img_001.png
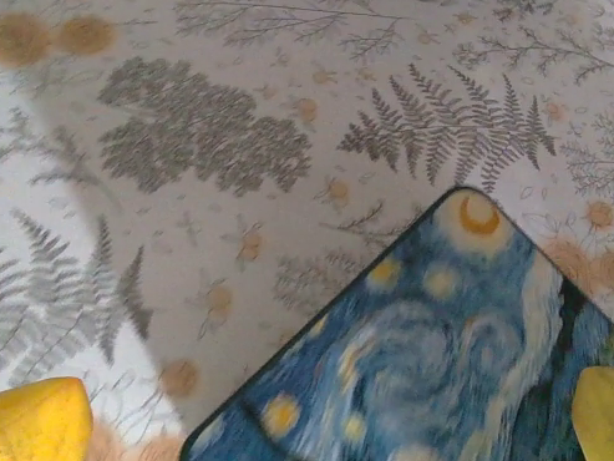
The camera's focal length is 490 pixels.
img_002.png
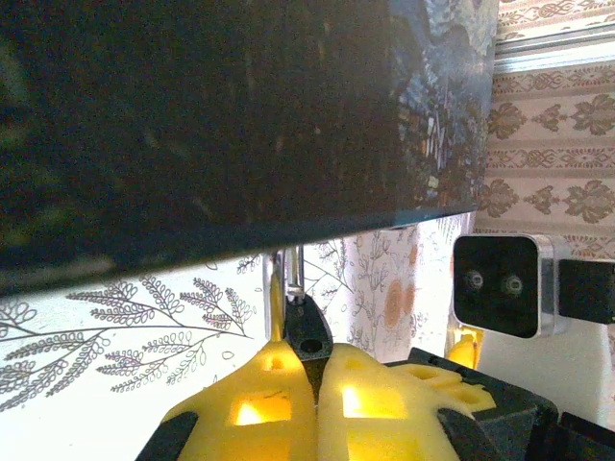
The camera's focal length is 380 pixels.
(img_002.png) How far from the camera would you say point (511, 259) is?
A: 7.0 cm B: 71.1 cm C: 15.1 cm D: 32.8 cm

C

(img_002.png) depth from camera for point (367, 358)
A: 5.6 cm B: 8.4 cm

B

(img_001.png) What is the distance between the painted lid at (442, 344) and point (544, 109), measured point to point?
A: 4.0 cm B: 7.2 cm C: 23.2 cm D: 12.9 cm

C

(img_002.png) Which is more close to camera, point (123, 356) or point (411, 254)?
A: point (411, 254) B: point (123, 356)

B

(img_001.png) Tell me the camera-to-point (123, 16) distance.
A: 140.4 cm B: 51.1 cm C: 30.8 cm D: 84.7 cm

C

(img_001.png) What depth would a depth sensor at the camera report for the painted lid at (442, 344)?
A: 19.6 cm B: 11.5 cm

A

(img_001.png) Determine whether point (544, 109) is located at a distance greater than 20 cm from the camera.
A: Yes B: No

A

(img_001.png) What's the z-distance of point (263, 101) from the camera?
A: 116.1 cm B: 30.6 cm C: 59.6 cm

B

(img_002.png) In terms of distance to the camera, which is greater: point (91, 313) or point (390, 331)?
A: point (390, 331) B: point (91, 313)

A

